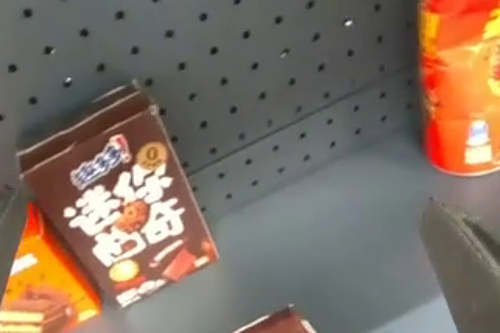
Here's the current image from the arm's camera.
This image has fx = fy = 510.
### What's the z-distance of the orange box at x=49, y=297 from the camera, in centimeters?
37.8 cm

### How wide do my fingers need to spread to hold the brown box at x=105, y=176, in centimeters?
9.2 cm

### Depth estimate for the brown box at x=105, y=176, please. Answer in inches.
12.9 in

